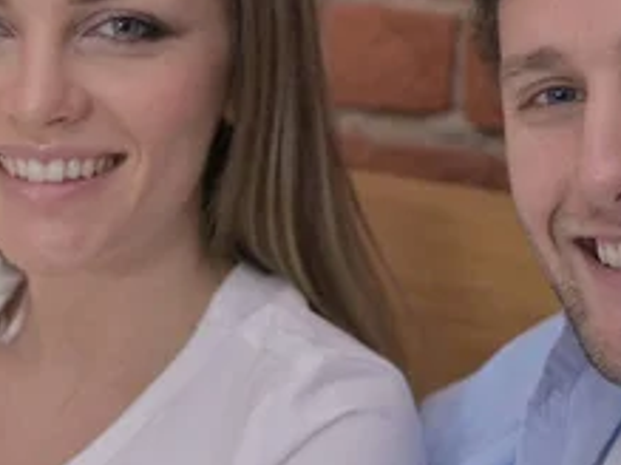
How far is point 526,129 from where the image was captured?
102 centimetres

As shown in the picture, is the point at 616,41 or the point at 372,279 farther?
the point at 372,279

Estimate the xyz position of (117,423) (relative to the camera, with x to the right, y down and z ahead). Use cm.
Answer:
(-13, 13, 122)

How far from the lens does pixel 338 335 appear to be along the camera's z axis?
1.22 m

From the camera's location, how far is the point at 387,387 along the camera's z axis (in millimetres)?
1167

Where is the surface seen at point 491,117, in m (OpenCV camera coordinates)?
(0.15, -0.09, 1.47)

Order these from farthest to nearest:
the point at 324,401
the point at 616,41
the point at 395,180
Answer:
the point at 395,180 → the point at 324,401 → the point at 616,41

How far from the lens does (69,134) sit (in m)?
1.18

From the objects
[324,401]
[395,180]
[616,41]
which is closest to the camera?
[616,41]

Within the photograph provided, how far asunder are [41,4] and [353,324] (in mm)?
313

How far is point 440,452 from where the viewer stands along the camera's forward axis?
4.02ft

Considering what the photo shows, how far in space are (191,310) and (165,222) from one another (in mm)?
69

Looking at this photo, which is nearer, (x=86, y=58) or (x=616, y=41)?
(x=616, y=41)

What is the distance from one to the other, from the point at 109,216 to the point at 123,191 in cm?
2

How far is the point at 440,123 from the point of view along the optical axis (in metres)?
1.52

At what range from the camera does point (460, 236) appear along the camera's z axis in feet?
4.49

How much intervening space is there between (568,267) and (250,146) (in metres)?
0.30

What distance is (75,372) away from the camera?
1297mm

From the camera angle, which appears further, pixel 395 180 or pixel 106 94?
pixel 395 180

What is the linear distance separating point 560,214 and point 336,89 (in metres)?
0.64

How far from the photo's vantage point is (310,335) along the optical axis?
1.20 metres

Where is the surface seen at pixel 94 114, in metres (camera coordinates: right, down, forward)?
(-0.14, -0.08, 1.18)

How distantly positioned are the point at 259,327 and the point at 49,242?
0.49 feet
